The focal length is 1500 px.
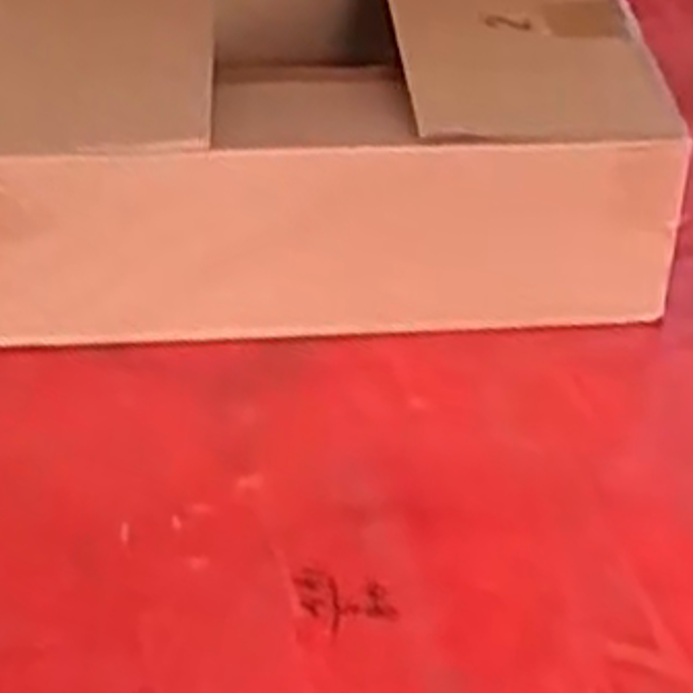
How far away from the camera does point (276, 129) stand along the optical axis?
681 mm

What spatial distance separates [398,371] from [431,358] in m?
0.019

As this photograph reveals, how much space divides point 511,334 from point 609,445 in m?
0.082

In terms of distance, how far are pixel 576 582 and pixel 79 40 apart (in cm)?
35.9

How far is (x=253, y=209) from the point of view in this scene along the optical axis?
0.687 metres

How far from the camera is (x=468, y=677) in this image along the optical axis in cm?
56.9

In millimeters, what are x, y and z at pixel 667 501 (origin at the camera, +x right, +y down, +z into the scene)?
(138, 67, 645)

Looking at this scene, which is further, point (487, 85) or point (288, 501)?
point (487, 85)

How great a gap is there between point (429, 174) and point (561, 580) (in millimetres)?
192

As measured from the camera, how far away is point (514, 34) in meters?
0.764

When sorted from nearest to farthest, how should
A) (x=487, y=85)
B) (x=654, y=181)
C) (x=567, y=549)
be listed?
1. (x=567, y=549)
2. (x=654, y=181)
3. (x=487, y=85)

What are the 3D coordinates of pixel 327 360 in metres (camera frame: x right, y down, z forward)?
(-0.009, 0.007, 0.715)

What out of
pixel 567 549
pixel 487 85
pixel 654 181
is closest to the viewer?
pixel 567 549

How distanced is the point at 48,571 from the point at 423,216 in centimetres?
23.2

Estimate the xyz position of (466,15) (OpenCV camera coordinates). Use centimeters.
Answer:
(6.3, -17.2, 78.0)

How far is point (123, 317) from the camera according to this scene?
2.362 feet

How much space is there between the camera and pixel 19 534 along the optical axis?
0.626m

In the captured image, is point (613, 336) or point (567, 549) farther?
point (613, 336)

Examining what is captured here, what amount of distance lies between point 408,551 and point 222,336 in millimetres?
165

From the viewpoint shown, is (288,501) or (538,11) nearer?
(288,501)

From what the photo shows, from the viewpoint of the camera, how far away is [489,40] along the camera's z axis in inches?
30.23

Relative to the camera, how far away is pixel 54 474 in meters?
0.654

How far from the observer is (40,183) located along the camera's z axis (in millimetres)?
666
